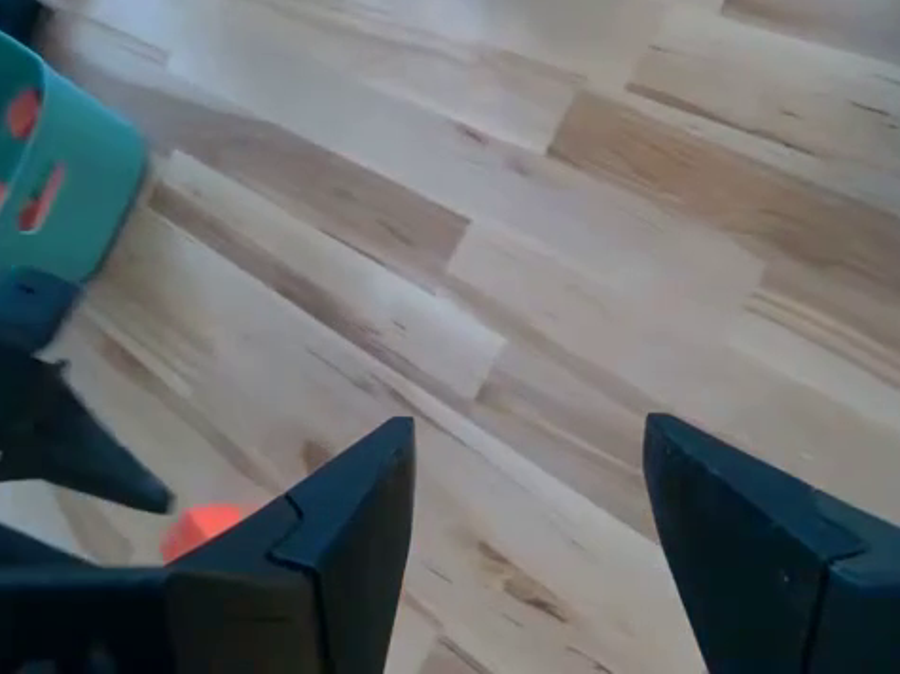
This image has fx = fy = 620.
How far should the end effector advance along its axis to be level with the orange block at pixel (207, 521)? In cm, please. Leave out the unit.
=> 18.3
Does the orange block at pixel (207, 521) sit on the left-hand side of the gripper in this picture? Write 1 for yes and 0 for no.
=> 1
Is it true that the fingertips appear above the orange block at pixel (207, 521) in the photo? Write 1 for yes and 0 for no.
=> 1
